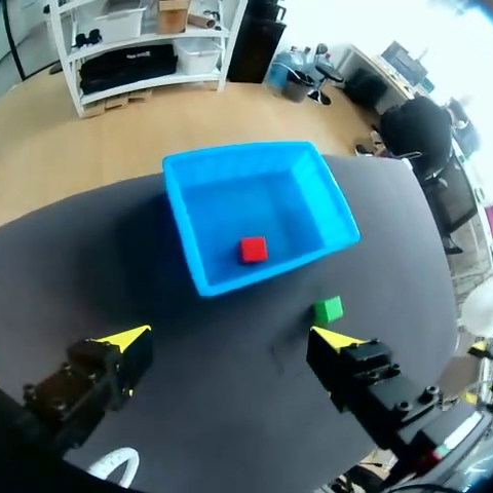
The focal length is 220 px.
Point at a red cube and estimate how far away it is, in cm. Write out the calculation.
Pixel: (252, 250)
Endpoints: (238, 250), (266, 250)
Span in pixels = 266 − 238 = 28 px
Actual span ≈ 3.5 cm
Depth = focal length × actual span / span in pixels = 220 × 3.5 / 28 = 27.5 cm
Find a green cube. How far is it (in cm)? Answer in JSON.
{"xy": [329, 308], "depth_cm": 26.9}
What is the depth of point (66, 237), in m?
0.245
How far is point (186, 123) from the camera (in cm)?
118.0
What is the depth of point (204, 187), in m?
0.300
